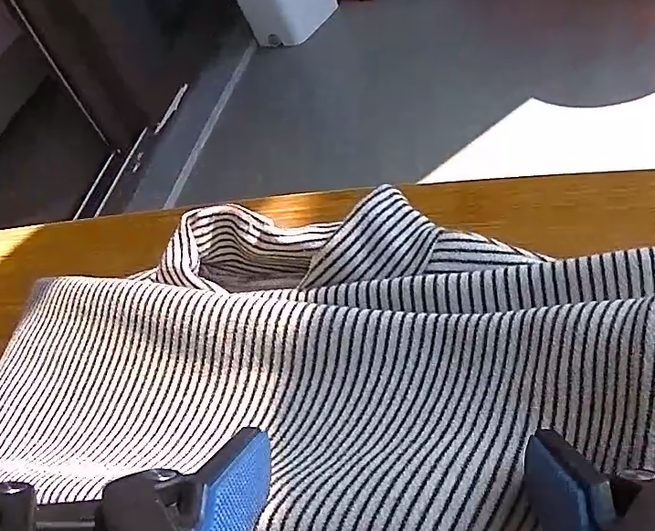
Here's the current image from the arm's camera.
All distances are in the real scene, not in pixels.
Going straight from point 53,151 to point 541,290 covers 1.647 m.
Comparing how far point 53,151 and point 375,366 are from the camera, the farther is point 53,151.
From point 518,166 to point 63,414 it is 0.949 m.
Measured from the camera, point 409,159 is 1.160 m away.
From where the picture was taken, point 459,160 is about 1.114 m away.
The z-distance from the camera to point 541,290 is 0.187 m.
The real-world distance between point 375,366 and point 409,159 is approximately 1.005 m.
